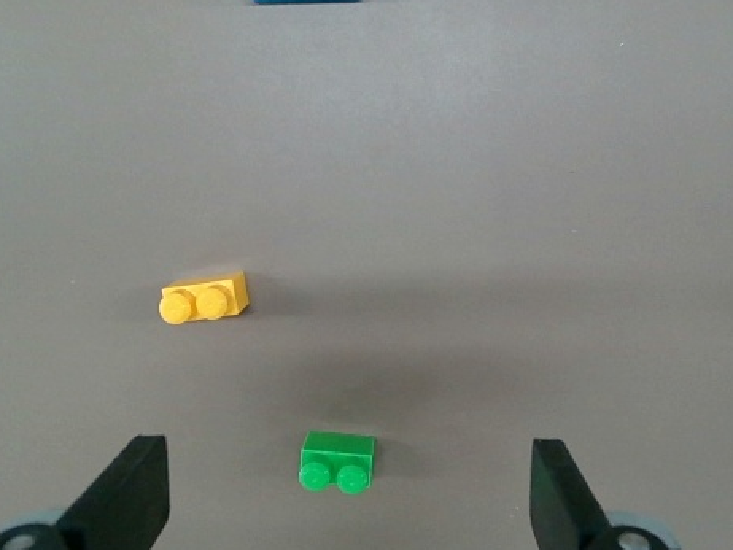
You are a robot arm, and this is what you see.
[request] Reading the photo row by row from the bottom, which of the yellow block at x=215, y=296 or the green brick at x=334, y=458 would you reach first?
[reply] the green brick
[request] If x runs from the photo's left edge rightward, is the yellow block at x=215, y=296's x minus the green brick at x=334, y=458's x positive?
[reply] no
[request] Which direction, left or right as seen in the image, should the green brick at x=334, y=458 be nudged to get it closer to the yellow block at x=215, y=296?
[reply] left
